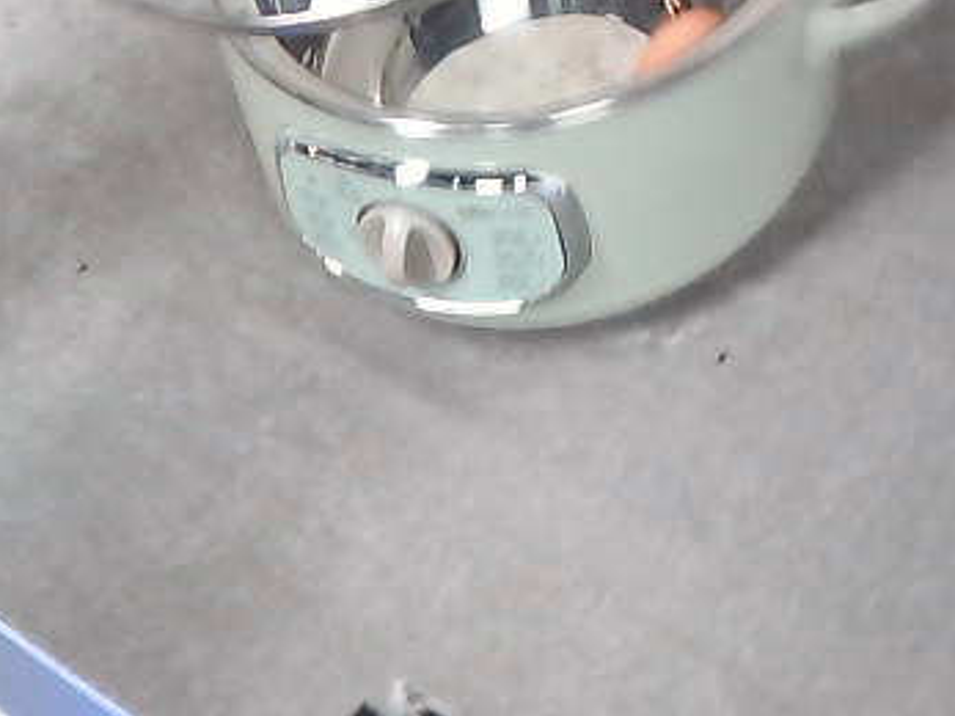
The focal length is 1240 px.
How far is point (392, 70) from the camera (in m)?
0.539
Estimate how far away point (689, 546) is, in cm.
46.5
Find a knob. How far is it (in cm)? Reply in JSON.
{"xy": [414, 249], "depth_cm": 43.9}
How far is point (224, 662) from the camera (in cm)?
48.0
